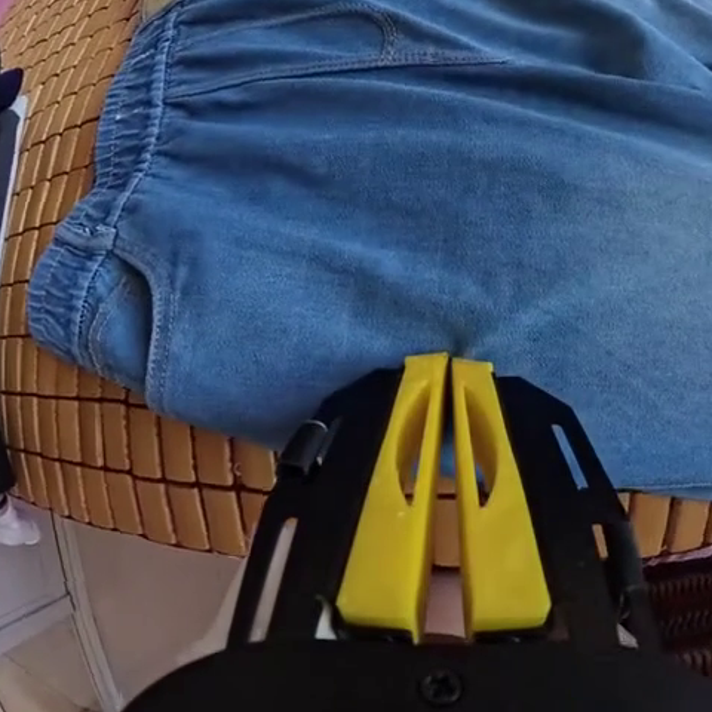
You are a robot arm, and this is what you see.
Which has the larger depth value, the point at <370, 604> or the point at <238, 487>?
The point at <238, 487>.
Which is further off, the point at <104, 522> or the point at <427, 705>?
The point at <104, 522>.
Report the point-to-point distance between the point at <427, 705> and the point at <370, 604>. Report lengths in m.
Around 0.022 metres.
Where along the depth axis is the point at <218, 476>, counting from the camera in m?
Around 0.235 metres.
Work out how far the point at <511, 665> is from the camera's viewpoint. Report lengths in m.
Around 0.045 metres.
